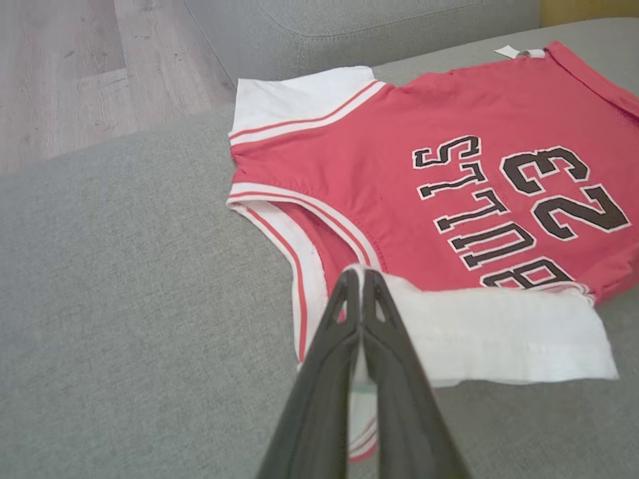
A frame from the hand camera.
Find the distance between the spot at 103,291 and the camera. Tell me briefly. Seen from the camera, the spot at 103,291 lies at a depth of 0.228 m.
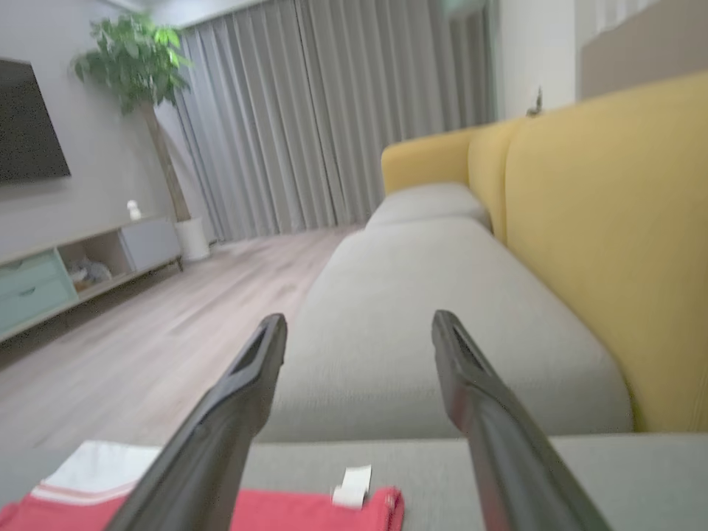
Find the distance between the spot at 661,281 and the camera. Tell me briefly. Seen from the camera, the spot at 661,281 lies at a depth of 0.432 m.
